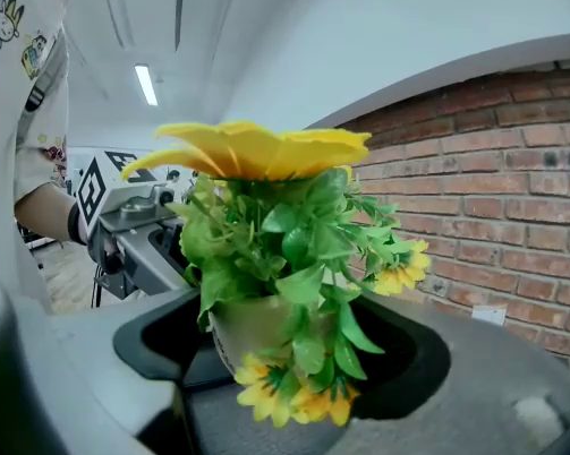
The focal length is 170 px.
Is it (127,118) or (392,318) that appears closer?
(392,318)

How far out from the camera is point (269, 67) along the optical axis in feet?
3.334

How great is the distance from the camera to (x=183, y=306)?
2.45 inches

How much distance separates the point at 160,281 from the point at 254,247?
8.8 cm

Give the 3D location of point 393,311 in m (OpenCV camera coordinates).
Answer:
(0.041, 0.033, 0.058)

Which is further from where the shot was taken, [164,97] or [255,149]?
[164,97]

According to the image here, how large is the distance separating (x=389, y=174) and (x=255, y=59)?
1882 millimetres

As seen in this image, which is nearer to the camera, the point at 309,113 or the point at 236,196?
the point at 236,196

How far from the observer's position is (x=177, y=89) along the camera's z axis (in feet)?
6.962

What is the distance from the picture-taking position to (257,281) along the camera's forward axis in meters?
0.076

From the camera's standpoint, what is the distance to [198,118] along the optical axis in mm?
3136

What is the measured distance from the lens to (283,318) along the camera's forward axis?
69 mm

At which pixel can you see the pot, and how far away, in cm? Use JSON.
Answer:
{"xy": [245, 327], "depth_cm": 7.1}

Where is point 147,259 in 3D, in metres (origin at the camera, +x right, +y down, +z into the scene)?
(-0.106, 0.028, 0.111)

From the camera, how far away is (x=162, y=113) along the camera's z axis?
8.833 feet

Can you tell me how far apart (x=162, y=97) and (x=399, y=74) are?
12.454ft

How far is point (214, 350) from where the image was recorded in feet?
0.951

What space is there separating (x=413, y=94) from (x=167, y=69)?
3.165m
